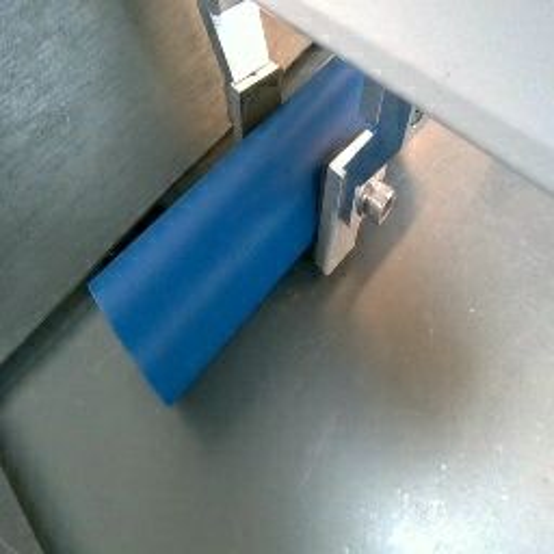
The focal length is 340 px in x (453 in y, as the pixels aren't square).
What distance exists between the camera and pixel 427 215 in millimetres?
157

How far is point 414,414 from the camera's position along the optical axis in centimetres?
11.9

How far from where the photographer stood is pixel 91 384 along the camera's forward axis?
0.432 feet

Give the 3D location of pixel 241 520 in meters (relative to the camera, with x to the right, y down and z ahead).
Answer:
(-0.009, 0.058, 0.109)

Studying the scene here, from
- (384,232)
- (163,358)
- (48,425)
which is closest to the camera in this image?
(163,358)

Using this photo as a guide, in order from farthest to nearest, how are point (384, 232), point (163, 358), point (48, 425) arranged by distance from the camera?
point (384, 232)
point (48, 425)
point (163, 358)

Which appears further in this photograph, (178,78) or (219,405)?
(178,78)

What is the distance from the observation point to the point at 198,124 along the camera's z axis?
0.169 meters

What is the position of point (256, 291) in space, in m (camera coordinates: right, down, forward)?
(-0.005, 0.003, 0.127)

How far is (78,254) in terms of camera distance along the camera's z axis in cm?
14.3

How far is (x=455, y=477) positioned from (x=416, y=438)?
0.014 meters

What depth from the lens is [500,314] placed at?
0.437 feet

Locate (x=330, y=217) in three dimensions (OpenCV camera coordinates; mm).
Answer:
(22, -17, 126)

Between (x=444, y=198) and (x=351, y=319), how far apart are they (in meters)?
0.069

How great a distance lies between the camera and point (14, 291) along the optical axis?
0.433 ft

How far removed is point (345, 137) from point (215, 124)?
7.0 centimetres

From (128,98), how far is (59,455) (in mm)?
115

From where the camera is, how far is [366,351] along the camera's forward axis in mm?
130

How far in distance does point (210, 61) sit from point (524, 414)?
0.178 metres

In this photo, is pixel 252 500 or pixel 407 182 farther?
pixel 407 182

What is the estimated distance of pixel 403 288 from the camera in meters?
0.141

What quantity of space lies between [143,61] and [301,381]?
13.0 cm
